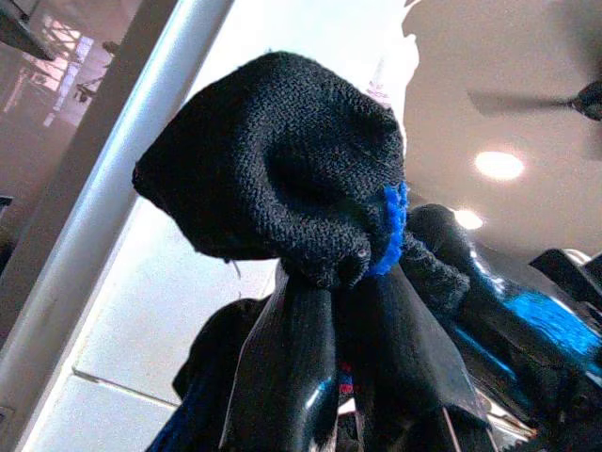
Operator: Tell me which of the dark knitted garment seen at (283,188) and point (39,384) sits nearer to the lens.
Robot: the dark knitted garment seen at (283,188)
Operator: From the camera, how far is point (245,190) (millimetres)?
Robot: 61mm
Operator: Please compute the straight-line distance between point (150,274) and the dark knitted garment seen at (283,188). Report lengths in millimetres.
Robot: 300mm
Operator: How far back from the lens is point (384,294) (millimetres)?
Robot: 69mm
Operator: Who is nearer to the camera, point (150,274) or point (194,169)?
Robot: point (194,169)
